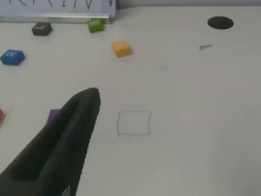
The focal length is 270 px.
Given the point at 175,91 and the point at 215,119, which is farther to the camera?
the point at 175,91

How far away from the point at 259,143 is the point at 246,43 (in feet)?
0.830

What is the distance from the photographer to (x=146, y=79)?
0.483 m

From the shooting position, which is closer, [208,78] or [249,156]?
[249,156]

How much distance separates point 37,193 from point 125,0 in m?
0.660

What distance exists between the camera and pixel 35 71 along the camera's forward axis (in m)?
0.537

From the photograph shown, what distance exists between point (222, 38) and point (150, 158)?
32.5 cm

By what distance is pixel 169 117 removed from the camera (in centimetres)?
41.1

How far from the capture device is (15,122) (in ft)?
1.470

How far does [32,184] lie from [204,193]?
0.278m

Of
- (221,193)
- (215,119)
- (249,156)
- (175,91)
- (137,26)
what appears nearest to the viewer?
(221,193)

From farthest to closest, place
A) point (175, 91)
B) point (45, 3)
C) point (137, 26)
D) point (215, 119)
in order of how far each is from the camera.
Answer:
1. point (45, 3)
2. point (137, 26)
3. point (175, 91)
4. point (215, 119)

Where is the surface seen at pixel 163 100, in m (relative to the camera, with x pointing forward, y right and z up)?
(0.439, 0.055, -0.005)

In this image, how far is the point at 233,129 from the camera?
0.376 metres

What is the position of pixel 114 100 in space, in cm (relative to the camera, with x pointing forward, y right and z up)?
(45.4, -2.5, -0.5)

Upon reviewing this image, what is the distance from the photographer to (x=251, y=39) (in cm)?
53.5

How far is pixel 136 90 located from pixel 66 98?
11.6 cm

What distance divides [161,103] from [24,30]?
0.396 meters

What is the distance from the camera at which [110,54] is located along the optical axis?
0.551m

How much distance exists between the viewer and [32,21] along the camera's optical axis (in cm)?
67.6

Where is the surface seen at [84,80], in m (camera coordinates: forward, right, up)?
(0.503, -0.080, 0.031)

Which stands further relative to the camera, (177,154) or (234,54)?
(234,54)

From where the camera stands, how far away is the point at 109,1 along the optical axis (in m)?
0.627
